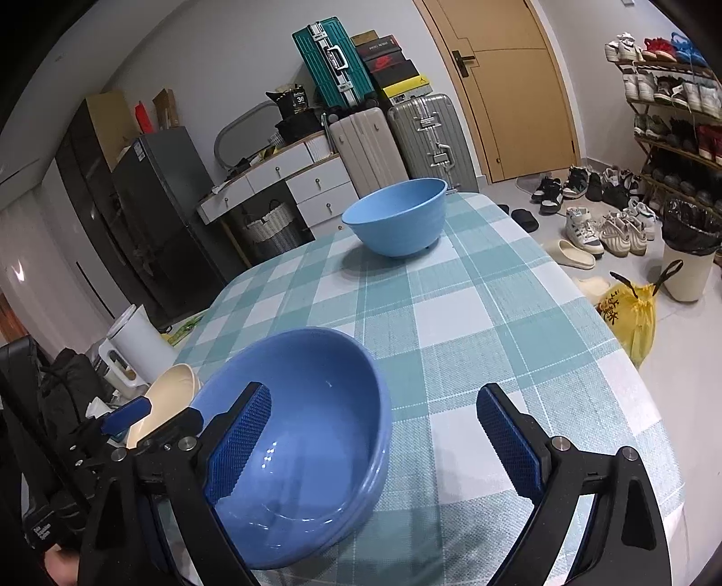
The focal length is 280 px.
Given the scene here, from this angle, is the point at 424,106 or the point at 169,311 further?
the point at 169,311

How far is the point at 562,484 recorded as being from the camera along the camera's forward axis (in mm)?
50

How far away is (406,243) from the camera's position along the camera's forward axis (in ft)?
1.239

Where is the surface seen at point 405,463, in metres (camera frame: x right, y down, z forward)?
(0.024, 0.115, 0.187)

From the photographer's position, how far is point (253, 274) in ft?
2.210

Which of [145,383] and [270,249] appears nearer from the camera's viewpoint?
[145,383]

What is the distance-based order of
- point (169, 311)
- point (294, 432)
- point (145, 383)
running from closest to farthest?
point (294, 432) < point (145, 383) < point (169, 311)

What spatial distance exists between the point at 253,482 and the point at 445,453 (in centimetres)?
15.4

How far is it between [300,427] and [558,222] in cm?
146.2

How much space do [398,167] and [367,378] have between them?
4.785 feet

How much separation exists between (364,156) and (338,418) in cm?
144.4

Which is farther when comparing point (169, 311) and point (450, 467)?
point (169, 311)

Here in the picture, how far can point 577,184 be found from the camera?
1.224 meters

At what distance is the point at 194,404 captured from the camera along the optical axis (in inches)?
7.14

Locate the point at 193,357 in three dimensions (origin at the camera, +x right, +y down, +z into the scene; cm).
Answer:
(-35.8, 9.0, 46.1)

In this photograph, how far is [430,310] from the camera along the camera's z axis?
0.310 metres

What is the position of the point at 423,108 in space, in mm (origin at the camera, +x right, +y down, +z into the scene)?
(252, -1048, 1126)

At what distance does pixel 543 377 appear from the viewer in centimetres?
19.3

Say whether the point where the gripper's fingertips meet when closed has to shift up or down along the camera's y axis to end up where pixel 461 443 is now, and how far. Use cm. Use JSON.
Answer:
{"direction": "down", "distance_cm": 6.2}

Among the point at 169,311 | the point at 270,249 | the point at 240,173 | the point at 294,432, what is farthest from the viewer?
the point at 169,311

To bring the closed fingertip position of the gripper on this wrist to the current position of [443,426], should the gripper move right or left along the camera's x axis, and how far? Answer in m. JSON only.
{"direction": "right", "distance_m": 0.053}

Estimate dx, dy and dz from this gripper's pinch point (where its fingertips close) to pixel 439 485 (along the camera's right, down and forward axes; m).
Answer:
(0.045, 0.086, 0.035)

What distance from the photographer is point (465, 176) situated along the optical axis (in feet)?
4.427

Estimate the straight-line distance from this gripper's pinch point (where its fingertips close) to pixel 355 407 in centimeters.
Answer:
7.2

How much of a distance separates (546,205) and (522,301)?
52.39 inches

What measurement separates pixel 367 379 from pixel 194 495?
0.121m

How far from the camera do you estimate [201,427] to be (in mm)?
152
